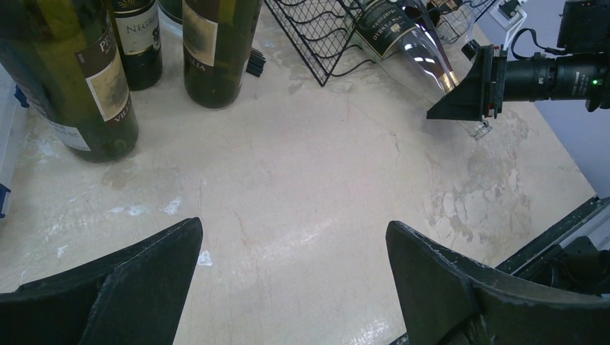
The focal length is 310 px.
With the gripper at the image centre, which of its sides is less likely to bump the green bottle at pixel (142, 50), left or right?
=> right
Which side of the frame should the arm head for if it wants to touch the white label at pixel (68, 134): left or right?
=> left
